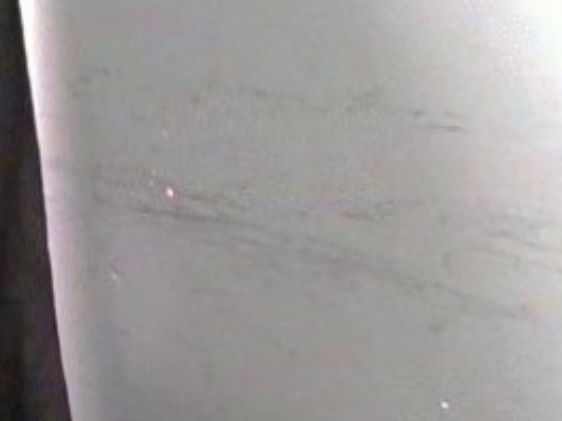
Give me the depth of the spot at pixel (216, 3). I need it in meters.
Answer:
0.808 m.
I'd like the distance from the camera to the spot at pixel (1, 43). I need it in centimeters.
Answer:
86.9 cm.
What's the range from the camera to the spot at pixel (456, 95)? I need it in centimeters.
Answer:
69.5 cm.
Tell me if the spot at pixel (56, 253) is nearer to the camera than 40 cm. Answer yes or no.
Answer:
No.
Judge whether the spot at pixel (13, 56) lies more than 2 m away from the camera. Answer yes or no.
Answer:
No.
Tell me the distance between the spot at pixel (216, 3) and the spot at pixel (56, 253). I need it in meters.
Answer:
0.373 m.
